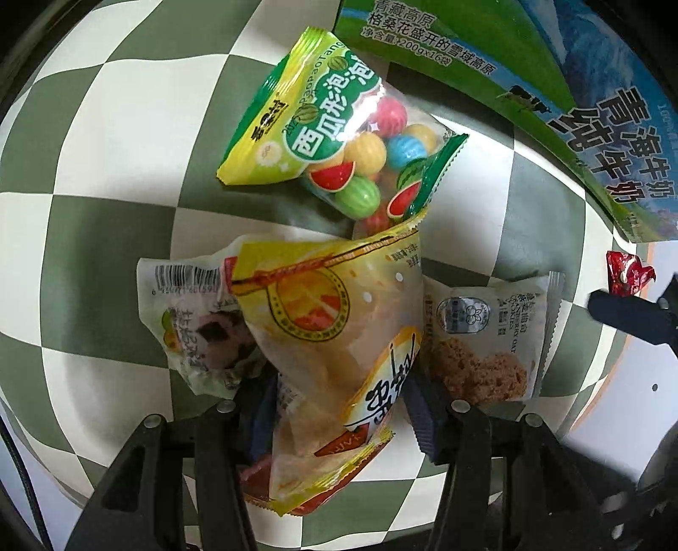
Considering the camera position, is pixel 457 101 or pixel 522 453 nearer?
pixel 522 453

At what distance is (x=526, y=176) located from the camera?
11.8cm

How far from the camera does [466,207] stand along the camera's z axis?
0.116 metres

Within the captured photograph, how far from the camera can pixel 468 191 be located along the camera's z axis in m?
0.115

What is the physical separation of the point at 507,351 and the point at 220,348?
0.153 meters

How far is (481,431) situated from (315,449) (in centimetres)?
6.4

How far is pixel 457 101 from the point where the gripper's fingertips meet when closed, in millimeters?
151

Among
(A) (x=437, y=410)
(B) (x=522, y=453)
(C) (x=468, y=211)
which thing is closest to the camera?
(B) (x=522, y=453)

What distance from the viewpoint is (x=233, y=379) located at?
0.111 meters

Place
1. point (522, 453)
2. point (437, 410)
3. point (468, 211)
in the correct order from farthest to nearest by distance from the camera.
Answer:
point (468, 211)
point (437, 410)
point (522, 453)

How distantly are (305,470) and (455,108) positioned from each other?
0.190 m

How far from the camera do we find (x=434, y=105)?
0.335 feet

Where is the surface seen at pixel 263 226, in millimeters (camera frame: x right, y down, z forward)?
(-33, -25, 109)

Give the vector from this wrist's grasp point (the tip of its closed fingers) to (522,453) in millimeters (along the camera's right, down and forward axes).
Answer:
(57, 17, -79)

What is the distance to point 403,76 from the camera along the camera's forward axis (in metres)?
0.098

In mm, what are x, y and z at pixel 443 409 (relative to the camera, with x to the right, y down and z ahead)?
(38, 45, 80)

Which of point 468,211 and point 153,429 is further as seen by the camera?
point 468,211

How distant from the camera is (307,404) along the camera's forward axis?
0.300ft

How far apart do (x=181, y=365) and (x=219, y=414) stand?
5.2 cm

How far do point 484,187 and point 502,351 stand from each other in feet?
0.298

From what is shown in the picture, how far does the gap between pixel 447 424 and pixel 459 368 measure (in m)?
0.058

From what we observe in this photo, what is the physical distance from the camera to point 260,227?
4.28 inches

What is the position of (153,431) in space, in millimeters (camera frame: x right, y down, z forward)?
(-62, 50, 60)

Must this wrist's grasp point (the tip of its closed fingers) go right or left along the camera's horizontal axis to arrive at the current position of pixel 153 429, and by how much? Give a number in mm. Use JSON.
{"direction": "left", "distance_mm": 63}

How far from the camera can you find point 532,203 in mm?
121

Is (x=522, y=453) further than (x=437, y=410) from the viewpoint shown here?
No
